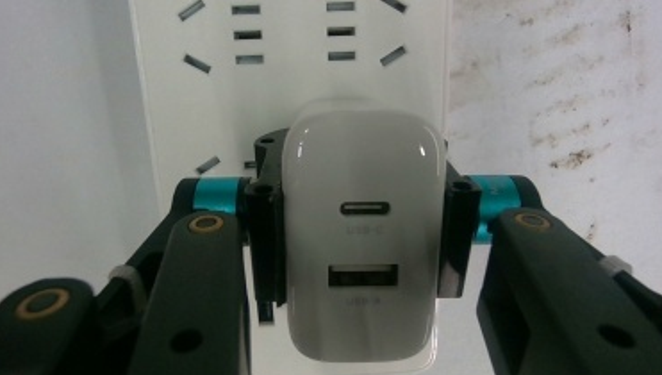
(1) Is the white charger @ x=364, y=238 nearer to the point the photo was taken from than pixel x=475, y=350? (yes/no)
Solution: Yes
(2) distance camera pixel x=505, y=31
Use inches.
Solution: 5.4 in
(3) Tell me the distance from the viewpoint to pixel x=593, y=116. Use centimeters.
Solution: 14.7 cm
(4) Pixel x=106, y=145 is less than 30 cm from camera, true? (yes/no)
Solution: Yes
